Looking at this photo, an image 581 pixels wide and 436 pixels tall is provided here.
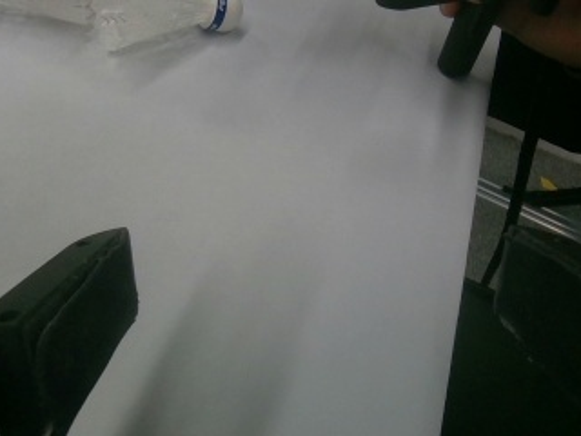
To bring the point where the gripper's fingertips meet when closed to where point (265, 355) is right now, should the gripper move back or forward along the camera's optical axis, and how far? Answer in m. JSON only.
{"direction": "forward", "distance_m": 0.024}

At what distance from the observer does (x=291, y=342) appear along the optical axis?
0.470ft

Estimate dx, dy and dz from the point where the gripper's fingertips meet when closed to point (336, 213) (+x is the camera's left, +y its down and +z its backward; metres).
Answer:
(-0.016, -0.010, -0.069)

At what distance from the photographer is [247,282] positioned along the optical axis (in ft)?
0.50

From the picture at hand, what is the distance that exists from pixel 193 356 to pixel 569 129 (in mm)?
1374

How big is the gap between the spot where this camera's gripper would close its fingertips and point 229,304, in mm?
49

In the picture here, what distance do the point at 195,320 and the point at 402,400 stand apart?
0.08 m

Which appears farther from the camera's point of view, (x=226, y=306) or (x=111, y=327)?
(x=226, y=306)

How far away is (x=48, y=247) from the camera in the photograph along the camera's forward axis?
0.14m

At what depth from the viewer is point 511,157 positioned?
51.70 inches

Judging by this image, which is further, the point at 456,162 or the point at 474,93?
the point at 474,93

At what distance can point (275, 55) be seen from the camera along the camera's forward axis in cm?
24.2

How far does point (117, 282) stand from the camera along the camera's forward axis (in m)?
0.08

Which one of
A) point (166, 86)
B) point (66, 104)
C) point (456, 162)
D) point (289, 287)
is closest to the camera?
point (289, 287)

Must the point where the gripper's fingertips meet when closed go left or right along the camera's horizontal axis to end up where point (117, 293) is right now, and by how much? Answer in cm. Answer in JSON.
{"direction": "left", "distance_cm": 4.1}

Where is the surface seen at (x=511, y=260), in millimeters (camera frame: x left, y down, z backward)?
(-47, 9, -86)

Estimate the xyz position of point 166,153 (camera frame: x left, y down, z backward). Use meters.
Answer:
(0.057, -0.029, -0.178)

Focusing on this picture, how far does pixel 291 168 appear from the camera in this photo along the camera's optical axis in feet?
0.63

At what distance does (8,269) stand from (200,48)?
0.16 m

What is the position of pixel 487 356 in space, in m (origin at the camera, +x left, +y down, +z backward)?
(-0.131, 0.093, -0.266)

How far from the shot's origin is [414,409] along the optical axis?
14.0cm

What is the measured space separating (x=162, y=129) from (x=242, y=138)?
3.8cm

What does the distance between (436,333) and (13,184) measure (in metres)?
0.18

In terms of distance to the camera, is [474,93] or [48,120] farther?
[474,93]

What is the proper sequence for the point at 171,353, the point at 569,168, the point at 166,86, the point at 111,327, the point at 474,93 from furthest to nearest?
the point at 569,168 > the point at 474,93 > the point at 166,86 > the point at 171,353 > the point at 111,327

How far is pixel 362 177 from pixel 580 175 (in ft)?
4.92

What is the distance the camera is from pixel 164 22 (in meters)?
0.20
